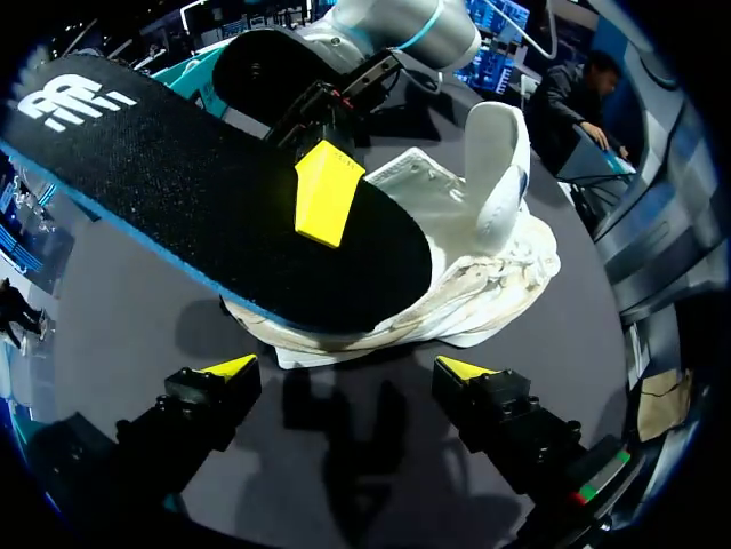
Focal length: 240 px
**Compared with the surface at (186, 309), is the surface at (352, 254) farther from the camera? Write 1 for yes and 0 for no.**
0

**Please report the distance between the lens and the surface at (391, 378). [inches]**
Maybe 7.1 inches.

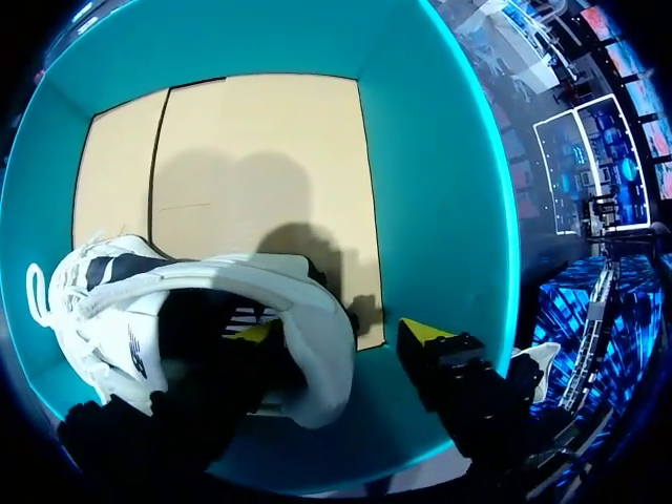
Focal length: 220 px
**Compared with the surface at (359, 407), is the surface at (175, 163) farther from the camera? Write 1 for yes and 0 for no.**
1

**Please report the distance between the lens and the surface at (327, 126). [inches]**
Maybe 7.6 inches.

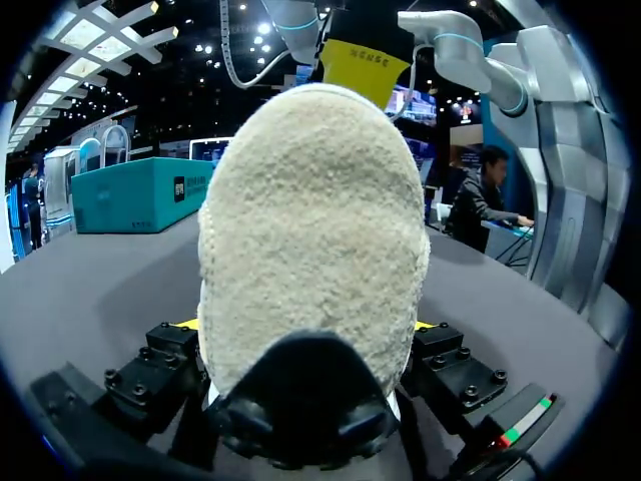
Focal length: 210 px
**Compared with the surface at (217, 139), is the surface at (157, 256) farther from the camera? Write 1 for yes and 0 for no.**
0

**Please report the distance between the lens and the surface at (317, 316). [inches]**
Maybe 1.9 inches.

